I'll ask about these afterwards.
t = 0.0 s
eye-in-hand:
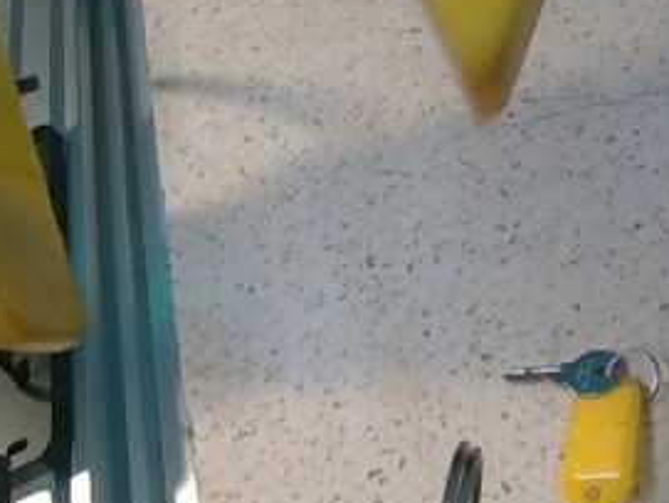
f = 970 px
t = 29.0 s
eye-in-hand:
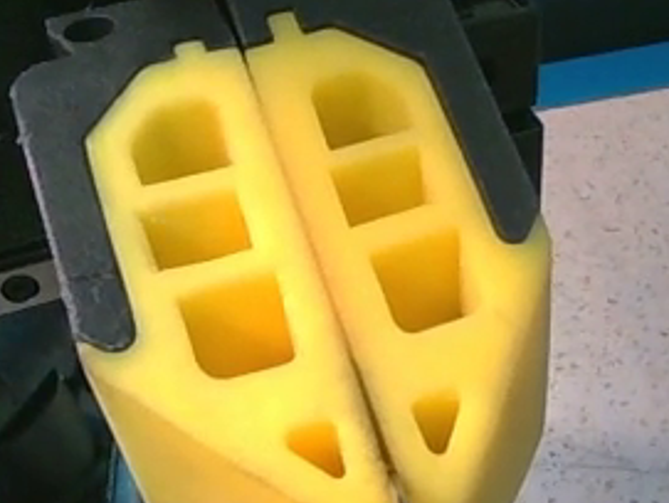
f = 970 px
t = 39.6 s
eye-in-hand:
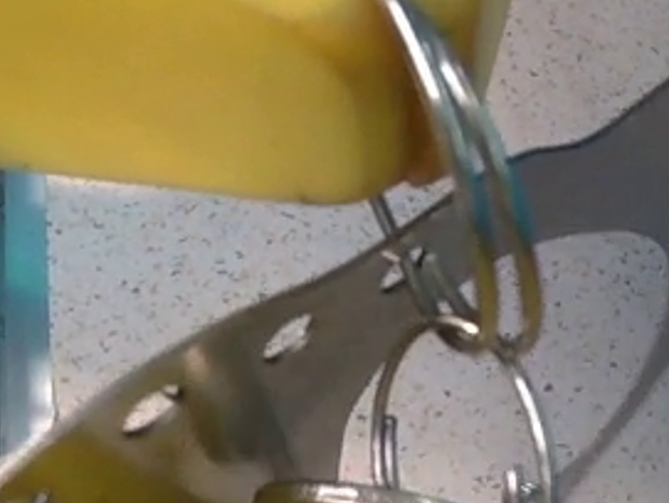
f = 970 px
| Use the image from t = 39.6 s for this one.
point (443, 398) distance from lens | 37.7 centimeters |
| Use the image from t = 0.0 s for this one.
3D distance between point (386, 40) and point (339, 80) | 2.8 centimeters |
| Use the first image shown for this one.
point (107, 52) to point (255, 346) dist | 24.4 centimeters |
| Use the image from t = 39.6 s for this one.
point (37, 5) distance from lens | 5.1 centimeters |
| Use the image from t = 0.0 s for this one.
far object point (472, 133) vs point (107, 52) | Point (107, 52) |
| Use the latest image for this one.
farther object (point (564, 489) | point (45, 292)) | Point (45, 292) |
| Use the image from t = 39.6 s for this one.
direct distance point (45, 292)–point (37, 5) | 38.3 centimeters |
